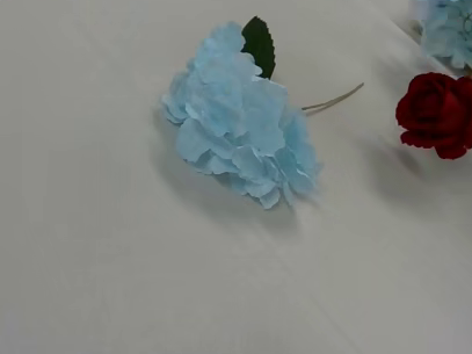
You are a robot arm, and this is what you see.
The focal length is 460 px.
If the gripper were directly over the serrated green leaf at pixel 258,37 but should be over the red flower at pixel 451,117, which way should it shift to correct the error, left or right?
right

Would it be a mistake to describe the red flower at pixel 451,117 as being to the right of the blue flower at pixel 223,112 in this photo?
no

